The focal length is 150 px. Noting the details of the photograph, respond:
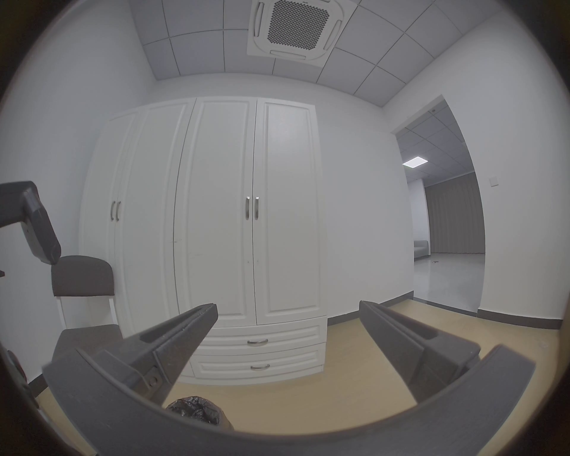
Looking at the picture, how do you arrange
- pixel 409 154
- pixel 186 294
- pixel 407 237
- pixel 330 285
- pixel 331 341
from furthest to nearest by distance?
pixel 409 154 → pixel 407 237 → pixel 330 285 → pixel 331 341 → pixel 186 294

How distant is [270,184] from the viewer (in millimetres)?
776

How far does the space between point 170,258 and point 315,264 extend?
0.74 metres

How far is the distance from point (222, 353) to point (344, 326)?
1.18m

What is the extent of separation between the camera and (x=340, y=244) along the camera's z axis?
4.756 feet

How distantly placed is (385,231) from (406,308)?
0.98 m

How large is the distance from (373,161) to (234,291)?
198.7cm

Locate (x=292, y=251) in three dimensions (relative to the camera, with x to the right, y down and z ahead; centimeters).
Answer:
(4.0, 11.5, 77.8)

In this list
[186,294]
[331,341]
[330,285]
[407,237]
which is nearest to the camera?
[186,294]

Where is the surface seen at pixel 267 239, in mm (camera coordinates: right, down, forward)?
(-87, 54, 753)

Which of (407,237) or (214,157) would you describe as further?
(407,237)

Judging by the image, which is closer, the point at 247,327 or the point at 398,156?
the point at 247,327

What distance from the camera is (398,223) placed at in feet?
5.48

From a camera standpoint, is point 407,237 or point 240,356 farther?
point 407,237

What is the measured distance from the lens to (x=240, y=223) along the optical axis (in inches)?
28.73

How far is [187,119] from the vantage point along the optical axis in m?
0.69

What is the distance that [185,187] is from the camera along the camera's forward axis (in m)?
0.68

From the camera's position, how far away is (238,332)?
0.68 meters

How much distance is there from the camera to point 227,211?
721 millimetres

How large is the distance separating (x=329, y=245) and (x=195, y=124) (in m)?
1.38

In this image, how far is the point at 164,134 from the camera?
0.66 meters

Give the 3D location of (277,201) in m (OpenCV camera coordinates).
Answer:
(-0.038, -0.139, 0.778)

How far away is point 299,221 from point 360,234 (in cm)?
101.6
